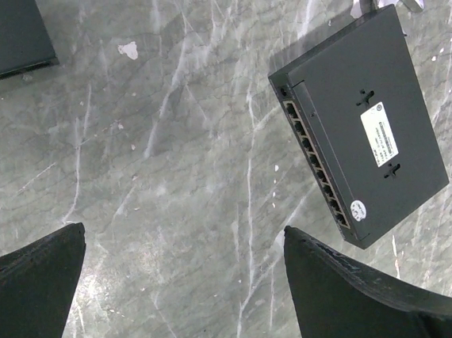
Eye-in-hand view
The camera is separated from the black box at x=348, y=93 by 244 mm.
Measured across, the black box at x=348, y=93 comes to 102 mm.
